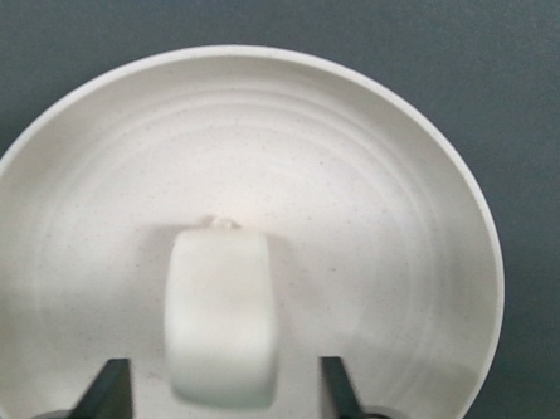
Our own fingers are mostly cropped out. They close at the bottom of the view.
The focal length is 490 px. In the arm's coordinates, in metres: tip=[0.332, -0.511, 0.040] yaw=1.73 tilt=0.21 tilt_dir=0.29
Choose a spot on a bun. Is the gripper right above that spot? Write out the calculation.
Bun: pixel (218, 315)
Going straight down, the gripper lands at: (226, 399)
Error right in the image ≈ -0.002 m
Error up in the image ≈ 0.028 m
Image right, in the arm's axes = (cos(yaw), sin(yaw)) = (cos(1.73), sin(1.73)) = (-0.159, 0.987)
Image up, in the arm's axes = (-sin(yaw), cos(yaw)) = (-0.987, -0.159)
Move = error right × image right + error up × image up = -0.002 × (-0.159, 0.987) + 0.028 × (-0.987, -0.159) = (-0.027, -0.006) m
Target = tip + move = (0.332, -0.511) + (-0.027, -0.006) = (0.305, -0.517) m
Length of the move = √((-0.027)² + (-0.006)²) = 0.028 m
Lined up (within 0.02 m)? 0.028 ≥ 0.02, so no
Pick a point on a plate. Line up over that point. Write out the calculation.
Plate: pixel (229, 136)
Going straight down, the gripper lands at: (226, 399)
Error right in the image ≈ 0.003 m
Error up in the image ≈ 0.084 m
Image right, in the arm's axes = (cos(yaw), sin(yaw)) = (cos(1.73), sin(1.73)) = (-0.159, 0.987)
Image up, in the arm's axes = (-sin(yaw), cos(yaw)) = (-0.987, -0.159)
Move = error right × image right + error up × image up = 0.003 × (-0.159, 0.987) + 0.084 × (-0.987, -0.159) = (-0.083, -0.010) m
Target = tip + move = (0.332, -0.511) + (-0.083, -0.010) = (0.249, -0.521) m
Length of the move = √((-0.083)² + (-0.010)²) = 0.084 m
Lined up before the move (within 0.02 m)? 0.084 ≥ 0.02, so no
